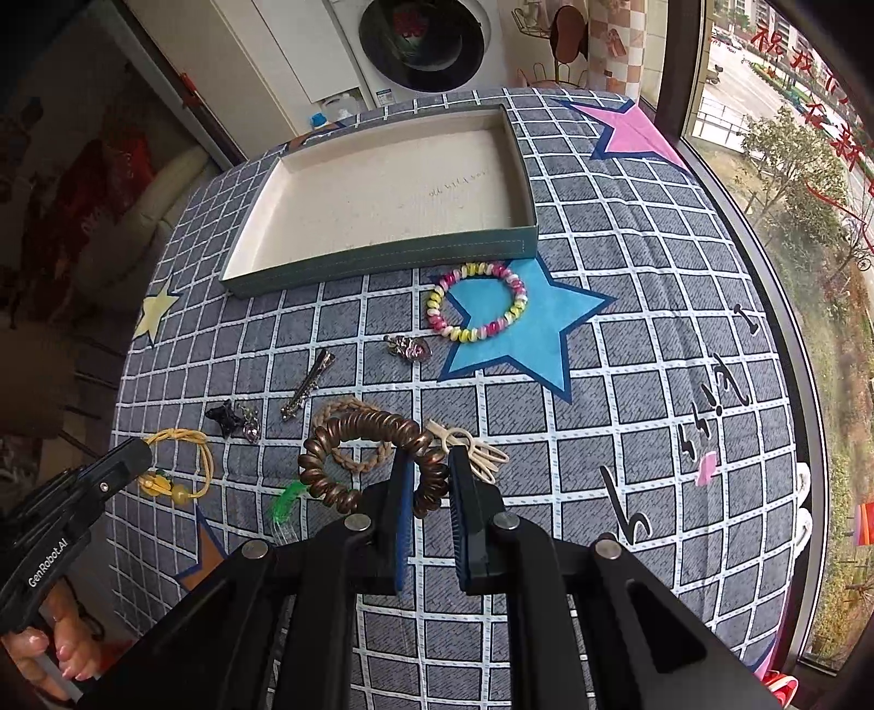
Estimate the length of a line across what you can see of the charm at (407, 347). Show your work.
Actual span: about 3.1 cm
Edges: (388, 346), (430, 350)
Span in pixels = sqrt((430 - 388)^2 + (350 - 346)^2) = 42 px
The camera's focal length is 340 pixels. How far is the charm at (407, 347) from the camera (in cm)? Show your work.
Distance from the camera = focal length * actual span / span in pixels = 340 * 3.1 / 42 = 25.1 cm
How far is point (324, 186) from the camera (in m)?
0.334
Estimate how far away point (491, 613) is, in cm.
16.8
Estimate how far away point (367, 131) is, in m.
0.320
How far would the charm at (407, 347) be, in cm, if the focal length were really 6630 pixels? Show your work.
Distance from the camera = focal length * actual span / span in pixels = 6630 * 3.1 / 42 = 489.4 cm
